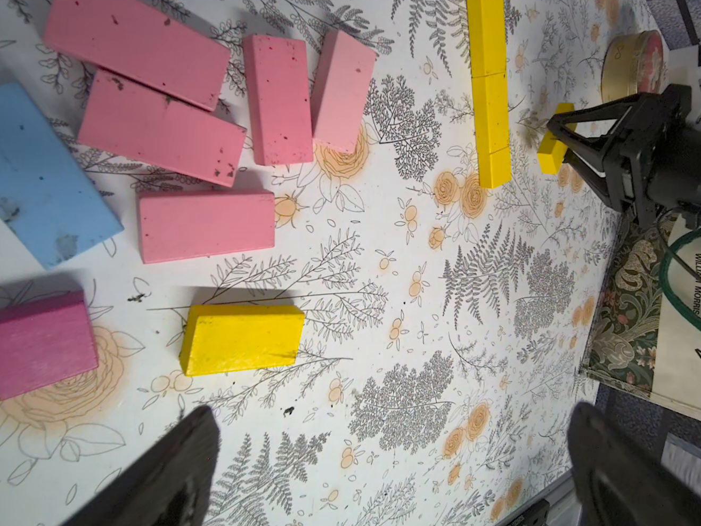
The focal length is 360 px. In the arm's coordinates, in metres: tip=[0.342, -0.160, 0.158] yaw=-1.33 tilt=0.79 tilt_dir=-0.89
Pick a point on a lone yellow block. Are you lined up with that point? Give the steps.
Lone yellow block: at (243, 339)
Spot straight below the gripper: (219, 284)
Offset right in the picture ≈ 0.006 m
Offset up in the picture ≈ -0.027 m
Picture right, in the arm's axes = (cos(yaw), sin(yaw)) = (cos(-1.33), sin(-1.33)) = (0.238, -0.971)
Picture up, in the arm's axes = (-sin(yaw), cos(yaw)) = (0.971, 0.238)
Move = offset right × picture right + offset up × picture up = 0.006 × (0.238, -0.971) + (-0.027) × (0.971, 0.238) = (-0.025, -0.012) m
New position = tip + move = (0.342, -0.160) + (-0.025, -0.012) = (0.317, -0.172) m
Length of the move = √((-0.025)² + (-0.012)²) = 0.028 m
Lined up (within 0.02 m)? 0.028 ≥ 0.02, so no
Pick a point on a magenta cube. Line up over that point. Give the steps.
Magenta cube: at (38, 342)
Spot straight below the gripper: (219, 284)
Offset right in the picture ≈ -0.071 m
Offset up in the picture ≈ -0.001 m
Picture right, in the arm's axes = (cos(yaw), sin(yaw)) = (cos(-1.33), sin(-1.33)) = (0.238, -0.971)
Picture up, in the arm's axes = (-sin(yaw), cos(yaw)) = (0.971, 0.238)
Move = offset right × picture right + offset up × picture up = -0.071 × (0.238, -0.971) + (-0.001) × (0.971, 0.238) = (-0.018, 0.069) m
New position = tip + move = (0.342, -0.160) + (-0.018, 0.069) = (0.324, -0.091) m
Length of the move = √((-0.018)² + 0.069²) = 0.071 m
Already lined up (within 0.02 m)? 0.071 ≥ 0.02, so no
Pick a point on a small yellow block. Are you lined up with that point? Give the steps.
Small yellow block: at (554, 153)
Spot straight below the gripper: (219, 284)
Offset right in the picture ≈ 0.291 m
Offset up in the picture ≈ 0.065 m
Picture right, in the arm's axes = (cos(yaw), sin(yaw)) = (cos(-1.33), sin(-1.33)) = (0.238, -0.971)
Picture up, in the arm's axes = (-sin(yaw), cos(yaw)) = (0.971, 0.238)
Move = offset right × picture right + offset up × picture up = 0.291 × (0.238, -0.971) + 0.065 × (0.971, 0.238) = (0.132, -0.267) m
New position = tip + move = (0.342, -0.160) + (0.132, -0.267) = (0.474, -0.427) m
Length of the move = √(0.132² + (-0.267)²) = 0.298 m
Lined up (within 0.02 m)? 0.298 ≥ 0.02, so no
